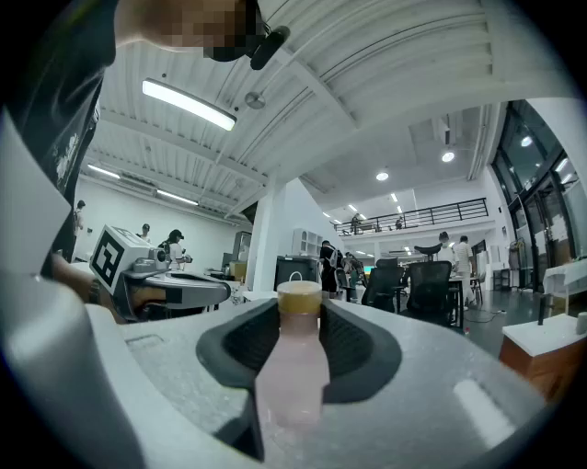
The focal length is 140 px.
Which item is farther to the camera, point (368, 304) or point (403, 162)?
point (403, 162)

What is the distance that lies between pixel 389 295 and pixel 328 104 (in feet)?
6.640

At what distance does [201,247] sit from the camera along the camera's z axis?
4369 mm

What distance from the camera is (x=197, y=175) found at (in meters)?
2.750

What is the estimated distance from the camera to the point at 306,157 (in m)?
1.829

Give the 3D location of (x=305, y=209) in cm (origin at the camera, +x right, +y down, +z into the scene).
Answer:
(34.1, -75.3, 409.1)

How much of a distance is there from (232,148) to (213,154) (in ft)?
1.195

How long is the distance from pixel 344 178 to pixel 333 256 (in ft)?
17.014

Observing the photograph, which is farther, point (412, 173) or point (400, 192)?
point (400, 192)

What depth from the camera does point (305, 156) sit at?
6.024 feet

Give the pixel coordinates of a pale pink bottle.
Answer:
(291, 366)

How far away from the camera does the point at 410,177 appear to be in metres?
4.994

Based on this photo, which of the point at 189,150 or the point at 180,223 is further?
the point at 180,223

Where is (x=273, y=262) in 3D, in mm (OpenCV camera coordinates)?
(-311, 441, 2157)

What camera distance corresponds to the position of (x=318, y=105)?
1212 mm

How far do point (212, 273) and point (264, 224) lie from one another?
6.272 feet

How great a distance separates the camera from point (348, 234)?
23.191 feet

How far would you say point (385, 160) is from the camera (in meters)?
4.680
